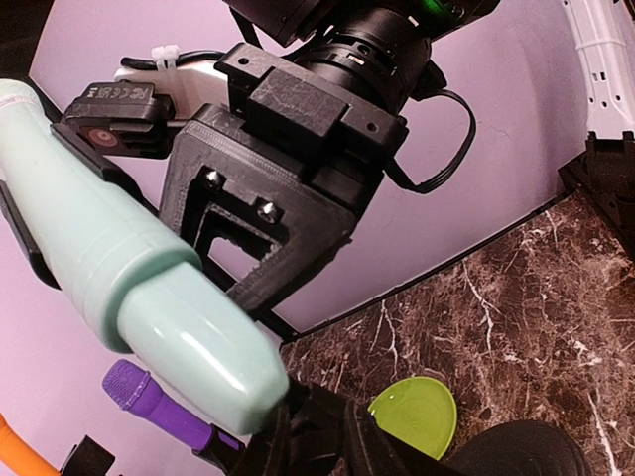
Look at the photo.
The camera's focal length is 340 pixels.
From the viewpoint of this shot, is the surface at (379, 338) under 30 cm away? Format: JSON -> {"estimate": false}
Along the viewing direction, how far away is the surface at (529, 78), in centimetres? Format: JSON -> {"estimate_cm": 41.9}
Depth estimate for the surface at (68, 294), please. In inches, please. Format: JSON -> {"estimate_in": 2.6}
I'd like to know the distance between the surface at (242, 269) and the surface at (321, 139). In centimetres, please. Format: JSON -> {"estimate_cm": 71.2}
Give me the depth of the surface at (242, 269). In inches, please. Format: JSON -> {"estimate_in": 30.7}
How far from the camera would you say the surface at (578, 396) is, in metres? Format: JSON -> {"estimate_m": 0.250}
